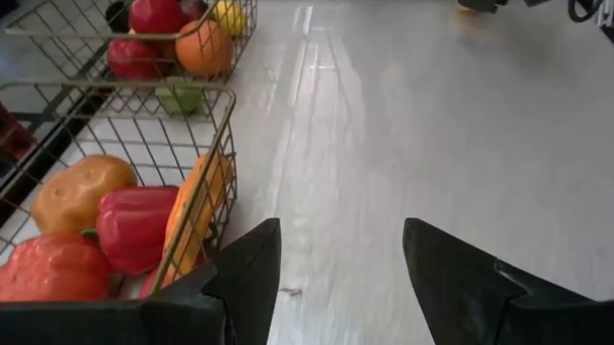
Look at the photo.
Depth of the point at column 323, row 237 from the viewer? (in inches) Reply in plain English.
Answer: I'd estimate 12.0 inches.
i need the depth for the point at column 445, row 146
(in inches) Reply in plain English.
Answer: The camera is 14.4 inches from the point at column 445, row 146.
From this vantage point, how far off is the point at column 176, row 182? (in inches) Reply in plain English.
Answer: Roughly 14.3 inches from the viewpoint.
How far is the point at column 594, row 106 from me, looking through this camera? (in inches) Reply in plain English.
Answer: 15.3 inches or so.
Need to know if the point at column 35, row 126 is further from the camera than the point at column 140, row 96. True or false?
Answer: true
What's the distance from my viewpoint to the point at column 528, row 32? (in inches) Reply in plain English.
Answer: Roughly 19.8 inches.
I'm wondering how far the point at column 445, row 146 is from the point at column 176, row 182. (in inches) Reply in plain English.
Answer: Roughly 12.0 inches in a straight line.
